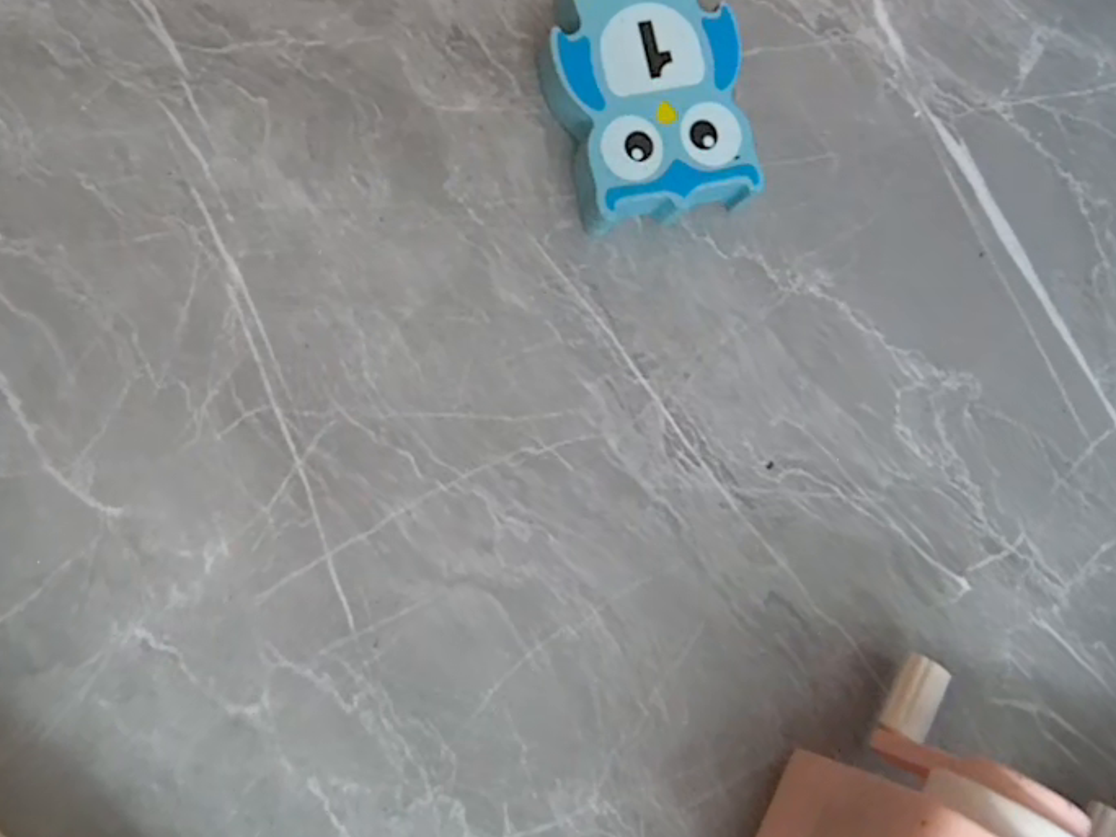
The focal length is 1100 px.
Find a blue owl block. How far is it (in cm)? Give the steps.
Pixel: (640, 54)
Opposite edges: (551, 107), (740, 68)
Apparent span = √((740 - 551)² + (107 - 68)²) = 193 px
Real span ≈ 5.4 cm
Distance = focal length × real span / apparent span = 1100 × 5.4 / 193 = 30.8 cm
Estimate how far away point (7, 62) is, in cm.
30.4
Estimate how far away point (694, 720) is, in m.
0.287
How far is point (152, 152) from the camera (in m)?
0.303
